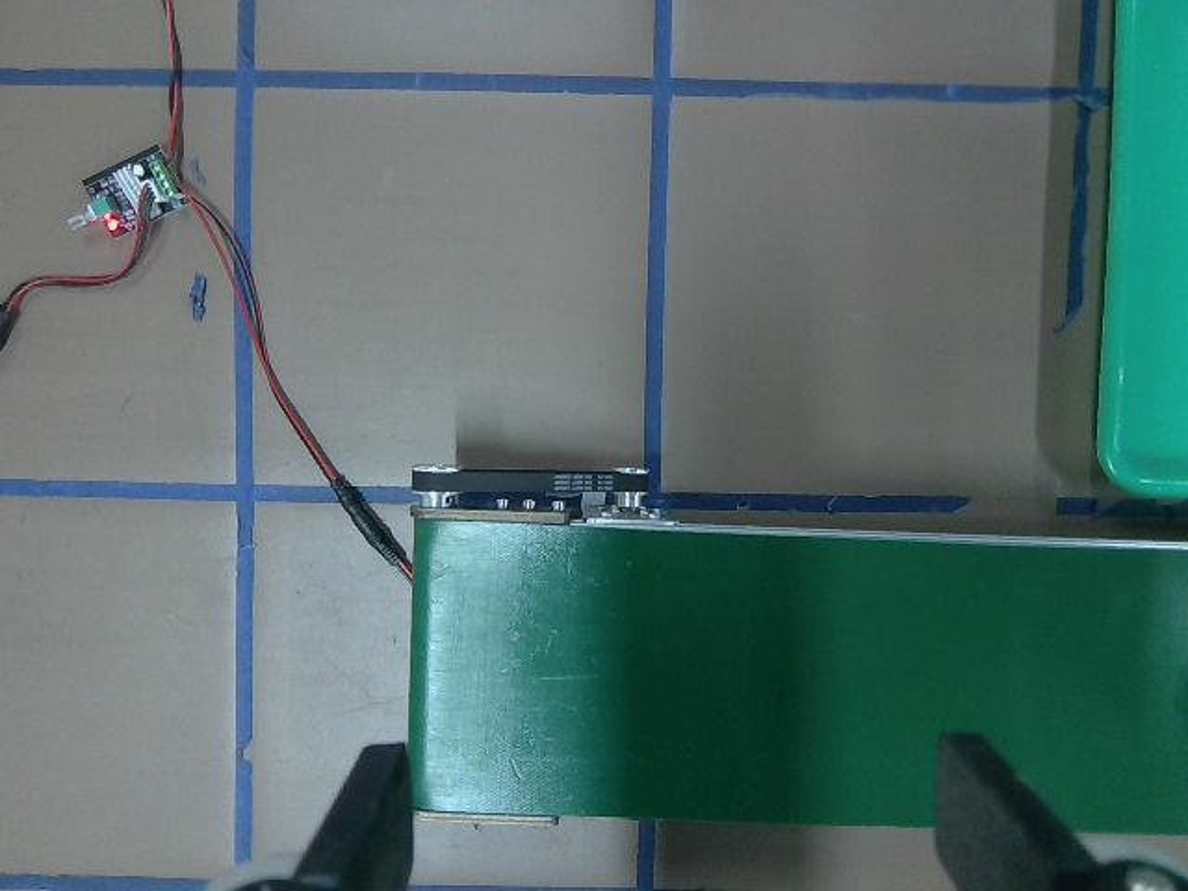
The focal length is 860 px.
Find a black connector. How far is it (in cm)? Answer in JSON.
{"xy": [357, 505], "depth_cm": 50.2}
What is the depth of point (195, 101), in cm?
49.5
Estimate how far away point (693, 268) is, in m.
0.50
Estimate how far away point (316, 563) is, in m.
0.51
